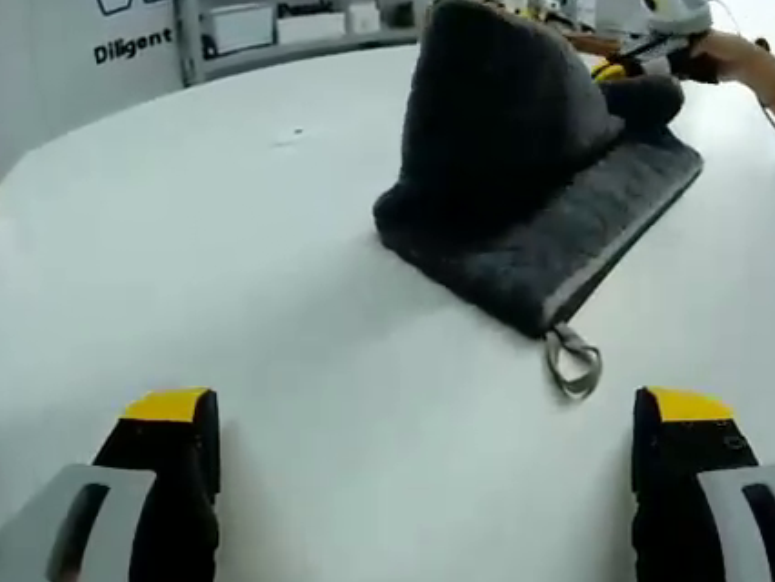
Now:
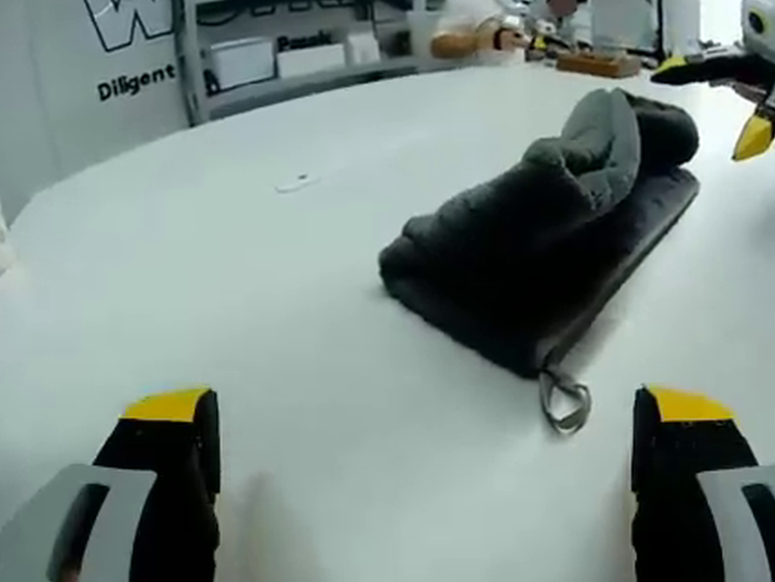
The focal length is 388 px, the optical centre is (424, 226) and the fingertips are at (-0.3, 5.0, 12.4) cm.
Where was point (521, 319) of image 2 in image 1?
[524, 273]
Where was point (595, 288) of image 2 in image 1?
[601, 250]
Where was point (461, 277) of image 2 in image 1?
[458, 225]
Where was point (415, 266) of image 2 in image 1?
[412, 213]
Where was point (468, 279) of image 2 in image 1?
[470, 230]
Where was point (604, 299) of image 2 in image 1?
[611, 261]
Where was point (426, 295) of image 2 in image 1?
[424, 246]
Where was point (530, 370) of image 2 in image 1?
[537, 329]
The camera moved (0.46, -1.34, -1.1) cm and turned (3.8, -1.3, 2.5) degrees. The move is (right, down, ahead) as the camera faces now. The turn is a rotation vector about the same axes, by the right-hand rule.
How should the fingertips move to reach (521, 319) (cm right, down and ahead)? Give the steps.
Same point in image 1: (524, 273)
Lens distortion: too large to triangulate
Depth: about 18.0 cm
Right of the camera: about 4.7 cm
Down from the camera: about 4.5 cm
From the fingertips = (right, down, depth) - fingertips = (4.7, 4.5, 18.0) - (-0.3, 5.0, 12.4) = (5.0, -0.5, 5.6) cm
Between the fingers? no
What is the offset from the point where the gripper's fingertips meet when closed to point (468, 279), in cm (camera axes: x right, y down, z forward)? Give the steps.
Same point in image 1: (470, 230)
Lens distortion: small
With the camera's turn undone = (470, 230) rotated by (-3.8, 1.3, -2.5) degrees = (480, 254)
Shift in y = 254 - 279 = -25 px
Pixels from centre = 254 - 226 = 28 px
Depth = (focal length * move down - pixels from centre * move ahead) / shift = (388 * (-1.34) - 28 * (-1.1)) / (-25) = (-519.92 - (-30.8)) / (-25) = -489.12 / (-25) = 19.6 cm
Right of the camera = (x - centre x) * depth / focal length = (468 - 424) * 19.6 / 388 = 2.2 cm
Down from the camera = (y - centre y) * depth / focal length = (279 - 226) * 19.6 / 388 = 2.7 cm
From the fingertips = (right, down, depth) - fingertips = (2.2, 2.7, 19.6) - (-0.3, 5.0, 12.4) = (2.5, -2.3, 7.2) cm
Between the fingers? no
